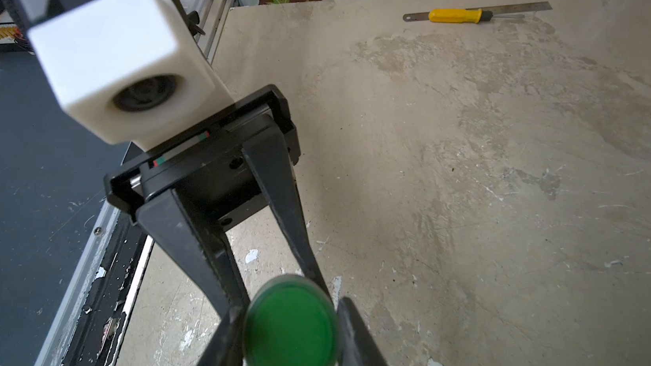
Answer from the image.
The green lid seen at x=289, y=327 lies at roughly 3.5 inches from the camera.
